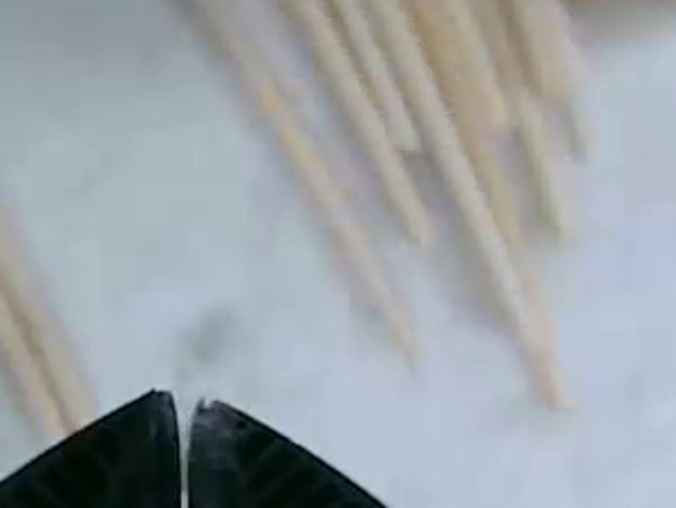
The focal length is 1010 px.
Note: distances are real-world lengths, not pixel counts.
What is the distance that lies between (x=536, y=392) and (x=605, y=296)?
2.5cm

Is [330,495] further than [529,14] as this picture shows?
No

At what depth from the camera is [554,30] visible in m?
0.209

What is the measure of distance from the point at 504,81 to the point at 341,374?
0.067 meters

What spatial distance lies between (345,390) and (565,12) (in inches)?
3.44

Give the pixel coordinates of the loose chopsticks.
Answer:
(386, 92)

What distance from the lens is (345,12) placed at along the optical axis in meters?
0.195

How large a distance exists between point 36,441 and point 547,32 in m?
0.130

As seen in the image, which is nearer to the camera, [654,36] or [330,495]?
[330,495]

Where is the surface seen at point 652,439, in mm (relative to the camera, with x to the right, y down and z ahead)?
(69, 41, 231)

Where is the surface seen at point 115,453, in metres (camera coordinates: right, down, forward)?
(-0.027, 0.024, 0.118)

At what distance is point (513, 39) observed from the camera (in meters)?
0.207

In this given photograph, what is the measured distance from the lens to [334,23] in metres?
0.195

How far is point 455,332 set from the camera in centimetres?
21.3

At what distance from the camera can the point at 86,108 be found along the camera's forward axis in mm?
185

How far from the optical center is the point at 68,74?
0.183 metres

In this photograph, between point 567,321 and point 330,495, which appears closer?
point 330,495

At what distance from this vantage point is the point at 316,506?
0.360 ft
